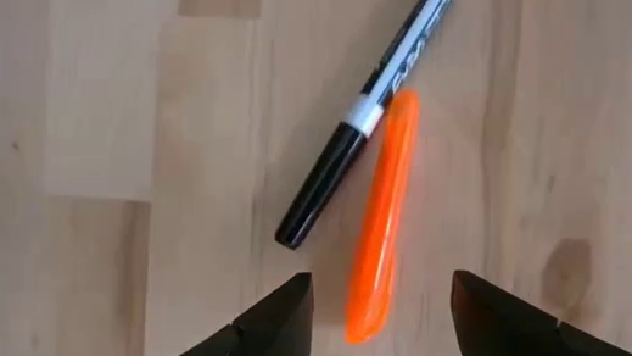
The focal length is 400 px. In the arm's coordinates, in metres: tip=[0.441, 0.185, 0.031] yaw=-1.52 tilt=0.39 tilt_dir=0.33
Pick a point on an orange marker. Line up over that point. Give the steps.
Orange marker: pixel (368, 300)
Where the gripper would land: (390, 274)
Error right in the image ≈ -0.007 m
Error up in the image ≈ -0.010 m
Image right, in the arm's axes = (cos(yaw), sin(yaw)) = (cos(-1.52), sin(-1.52)) = (0.051, -0.999)
Image up, in the arm's axes = (-sin(yaw), cos(yaw)) = (0.999, 0.051)
Move = error right · image right + error up · image up = -0.007 · (0.051, -0.999) + (-0.010) · (0.999, 0.051) = (-0.010, 0.006) m
Target = tip + move = (0.441, 0.185) + (-0.010, 0.006) = (0.431, 0.191) m
Length of the move = √((-0.010)² + 0.006²) = 0.012 m
Lined up already (within 0.02 m)? 0.012 < 0.02, so yes
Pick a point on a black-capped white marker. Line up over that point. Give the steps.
Black-capped white marker: pixel (354, 129)
Where the gripper would land: (390, 274)
Error right in the image ≈ -0.012 m
Error up in the image ≈ 0.048 m
Image right, in the arm's axes = (cos(yaw), sin(yaw)) = (cos(-1.52), sin(-1.52)) = (0.051, -0.999)
Image up, in the arm's axes = (-sin(yaw), cos(yaw)) = (0.999, 0.051)
Move = error right · image right + error up · image up = -0.012 · (0.051, -0.999) + 0.048 · (0.999, 0.051) = (0.047, 0.014) m
Target = tip + move = (0.441, 0.185) + (0.047, 0.014) = (0.488, 0.199) m
Length of the move = √(0.047² + 0.014²) = 0.049 m
Lined up already (within 0.02 m)? 0.049 ≥ 0.02, so no
